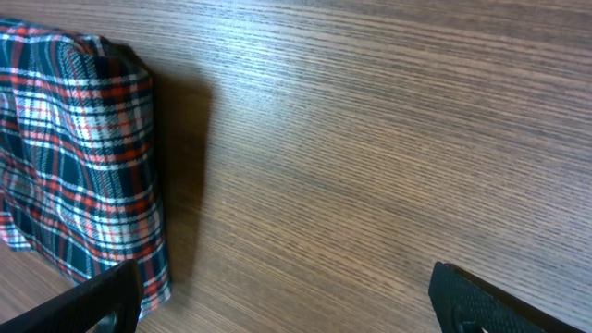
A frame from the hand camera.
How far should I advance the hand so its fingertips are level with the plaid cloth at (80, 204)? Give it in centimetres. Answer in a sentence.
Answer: Looking down the gripper's axis, the fingertips are behind the plaid cloth at (80, 204) by 10.4 centimetres.
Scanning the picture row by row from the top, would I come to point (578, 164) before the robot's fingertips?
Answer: Yes.
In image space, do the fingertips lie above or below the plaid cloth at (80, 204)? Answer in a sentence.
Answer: In the image, the fingertips are below the plaid cloth at (80, 204).
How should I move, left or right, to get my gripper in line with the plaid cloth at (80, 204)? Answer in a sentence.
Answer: Relative to my fingers, the plaid cloth at (80, 204) is on my left.
